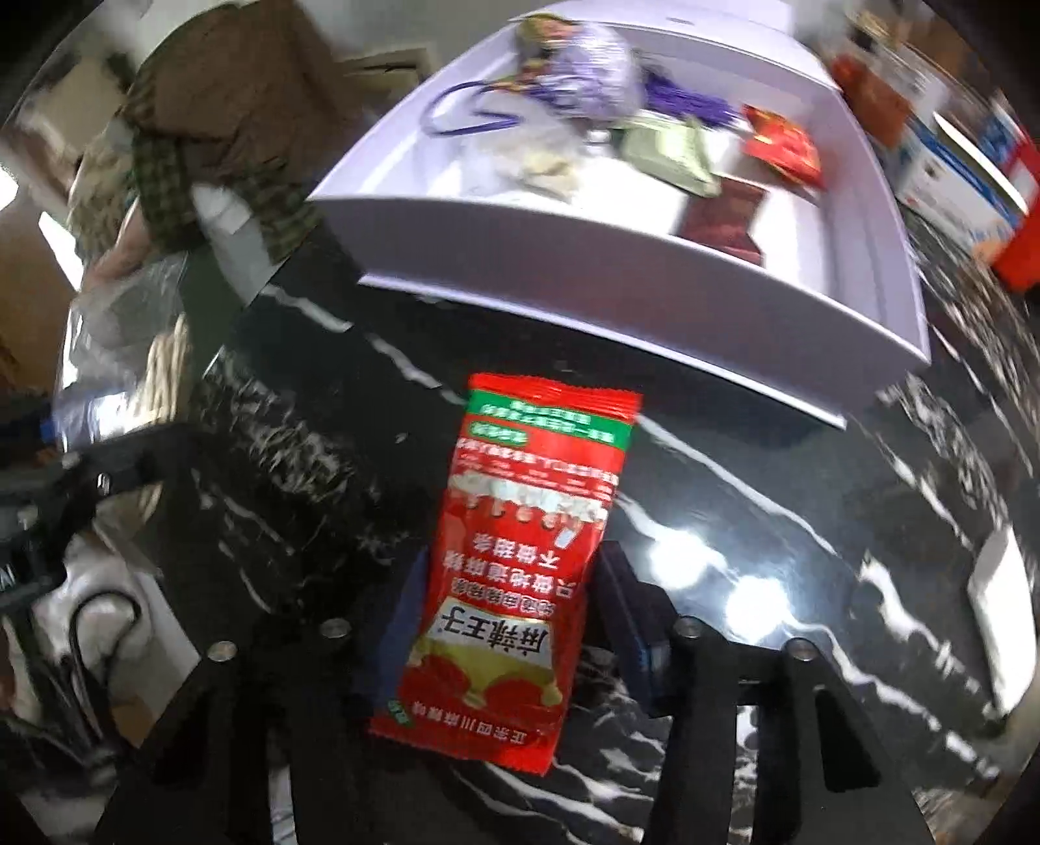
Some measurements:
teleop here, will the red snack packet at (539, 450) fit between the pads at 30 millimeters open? no
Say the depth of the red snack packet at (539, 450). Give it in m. 0.109
